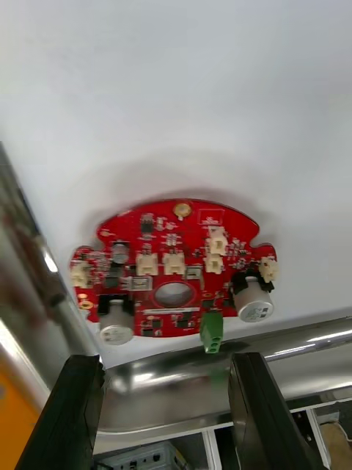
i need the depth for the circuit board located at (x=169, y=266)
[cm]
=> Maybe 11.8 cm.
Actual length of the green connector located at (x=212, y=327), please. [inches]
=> 0.8 in or so.
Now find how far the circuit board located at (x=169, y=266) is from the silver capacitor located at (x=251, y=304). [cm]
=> I get 3.8 cm.
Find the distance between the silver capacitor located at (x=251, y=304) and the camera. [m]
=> About 0.121 m from the camera.
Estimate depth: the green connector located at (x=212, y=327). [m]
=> Estimated at 0.144 m.
